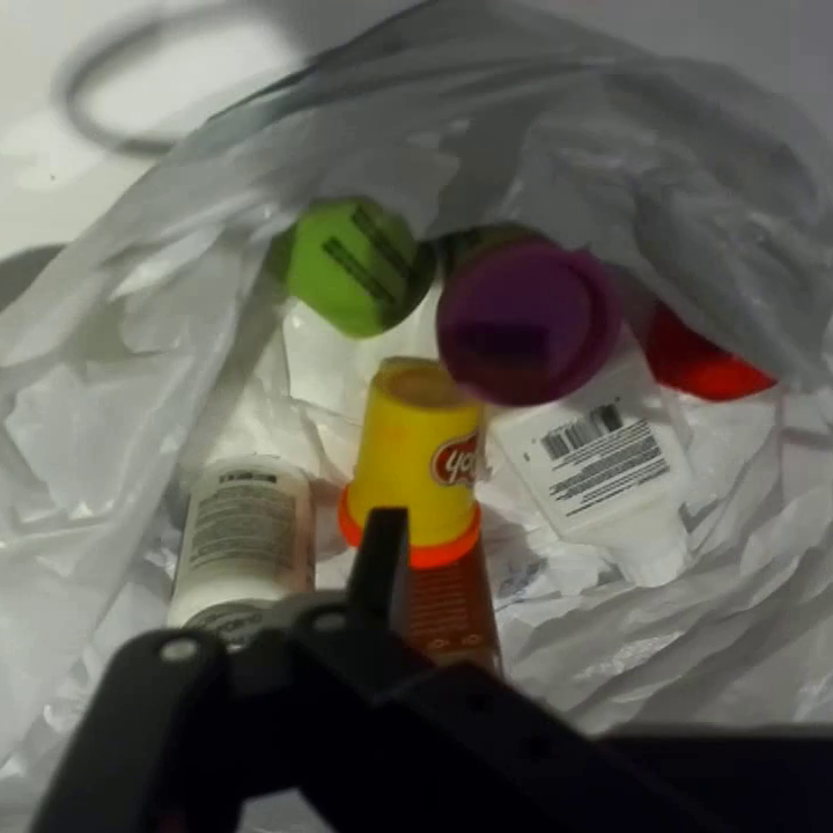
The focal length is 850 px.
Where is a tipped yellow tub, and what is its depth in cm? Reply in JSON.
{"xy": [415, 451], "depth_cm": 26.9}
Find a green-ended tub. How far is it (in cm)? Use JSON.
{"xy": [351, 267], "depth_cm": 21.8}
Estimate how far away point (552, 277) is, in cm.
22.6
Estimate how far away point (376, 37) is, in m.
0.223
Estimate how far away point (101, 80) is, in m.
0.223
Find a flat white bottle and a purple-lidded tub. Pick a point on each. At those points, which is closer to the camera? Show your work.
Flat white bottle: pixel (597, 469), depth ~ 29.2 cm
Purple-lidded tub: pixel (529, 324), depth ~ 23.4 cm
Depths: 23.4 < 29.2
Closer: purple-lidded tub
